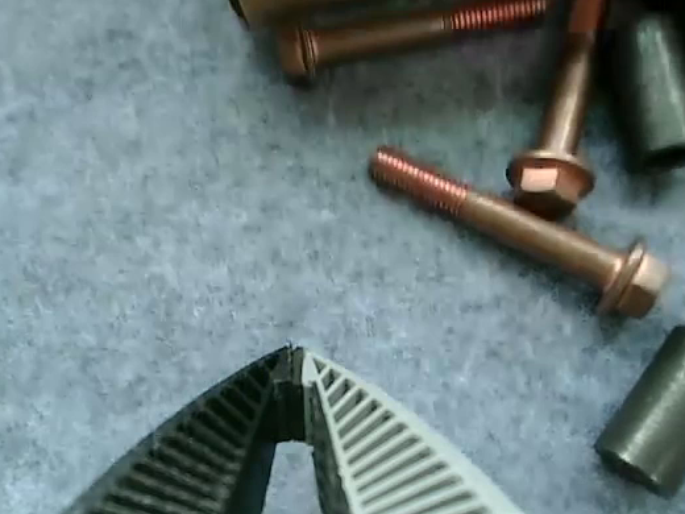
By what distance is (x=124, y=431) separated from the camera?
13.8cm

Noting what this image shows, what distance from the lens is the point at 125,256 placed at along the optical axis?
0.147 meters

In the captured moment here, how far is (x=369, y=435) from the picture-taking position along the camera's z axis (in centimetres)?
9.7

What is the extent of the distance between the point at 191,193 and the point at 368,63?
0.056m

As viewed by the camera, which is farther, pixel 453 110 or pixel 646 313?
pixel 453 110

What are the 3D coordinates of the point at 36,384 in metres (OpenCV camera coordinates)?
(-0.074, 0.031, 0.141)

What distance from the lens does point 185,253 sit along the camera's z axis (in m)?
0.146

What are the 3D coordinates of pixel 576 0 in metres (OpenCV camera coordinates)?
(0.056, -0.062, 0.149)

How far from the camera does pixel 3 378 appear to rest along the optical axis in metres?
0.142

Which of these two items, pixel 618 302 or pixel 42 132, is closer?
pixel 618 302

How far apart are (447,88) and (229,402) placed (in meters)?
0.095

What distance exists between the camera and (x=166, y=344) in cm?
14.2

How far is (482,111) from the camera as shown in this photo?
151 mm

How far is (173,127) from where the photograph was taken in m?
0.153

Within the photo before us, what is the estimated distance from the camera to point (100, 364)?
5.57 inches

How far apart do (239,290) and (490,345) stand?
0.061m

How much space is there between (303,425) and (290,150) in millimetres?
70

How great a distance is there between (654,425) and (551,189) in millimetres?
51

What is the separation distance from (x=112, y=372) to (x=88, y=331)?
1.2 centimetres

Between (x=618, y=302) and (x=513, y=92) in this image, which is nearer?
(x=618, y=302)

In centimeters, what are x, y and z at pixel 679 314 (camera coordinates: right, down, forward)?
(7.6, 1.3, 13.8)
